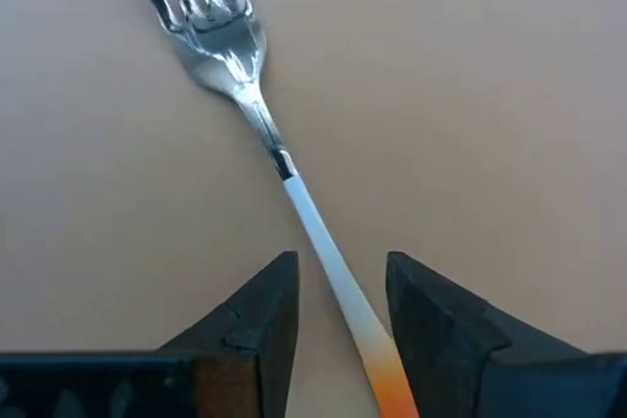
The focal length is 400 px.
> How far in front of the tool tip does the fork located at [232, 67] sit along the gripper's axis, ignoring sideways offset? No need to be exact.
Around 0.04 m.
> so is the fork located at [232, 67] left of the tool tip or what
Yes.
